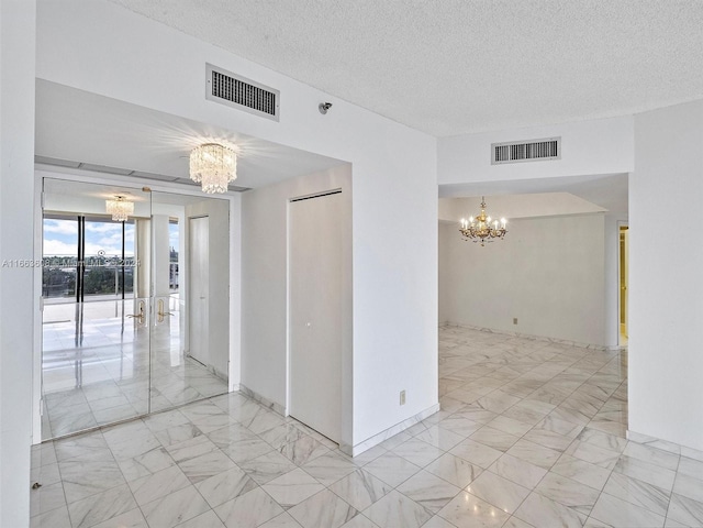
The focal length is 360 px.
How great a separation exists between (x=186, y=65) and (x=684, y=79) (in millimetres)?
3241

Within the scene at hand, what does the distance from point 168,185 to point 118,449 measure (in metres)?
2.43

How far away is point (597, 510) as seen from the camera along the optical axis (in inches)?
88.5

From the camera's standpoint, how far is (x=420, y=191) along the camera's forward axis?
3.48 metres

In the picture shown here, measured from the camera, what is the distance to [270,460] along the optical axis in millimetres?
2811

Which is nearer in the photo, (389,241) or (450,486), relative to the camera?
(450,486)

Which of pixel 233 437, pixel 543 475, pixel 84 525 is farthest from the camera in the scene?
pixel 233 437

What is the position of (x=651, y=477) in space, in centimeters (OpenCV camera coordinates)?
(214, 152, 258)

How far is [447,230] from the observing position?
852 cm

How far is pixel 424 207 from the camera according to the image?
11.6 feet

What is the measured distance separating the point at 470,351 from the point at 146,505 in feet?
17.0

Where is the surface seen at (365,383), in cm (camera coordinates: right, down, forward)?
(11, 98, 299)

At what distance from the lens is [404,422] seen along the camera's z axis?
334cm

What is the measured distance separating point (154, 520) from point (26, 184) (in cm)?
212

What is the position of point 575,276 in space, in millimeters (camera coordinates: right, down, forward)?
(4041, 228, 6547)

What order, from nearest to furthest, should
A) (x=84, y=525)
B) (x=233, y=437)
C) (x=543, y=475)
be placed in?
1. (x=84, y=525)
2. (x=543, y=475)
3. (x=233, y=437)

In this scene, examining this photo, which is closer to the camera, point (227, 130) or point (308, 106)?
point (227, 130)

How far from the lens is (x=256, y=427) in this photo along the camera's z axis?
132 inches

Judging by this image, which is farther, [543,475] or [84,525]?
[543,475]

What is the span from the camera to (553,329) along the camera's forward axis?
6824 mm

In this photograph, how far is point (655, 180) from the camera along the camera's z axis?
2979mm

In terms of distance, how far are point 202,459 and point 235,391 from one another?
138 centimetres

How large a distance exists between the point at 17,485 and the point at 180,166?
2506 millimetres
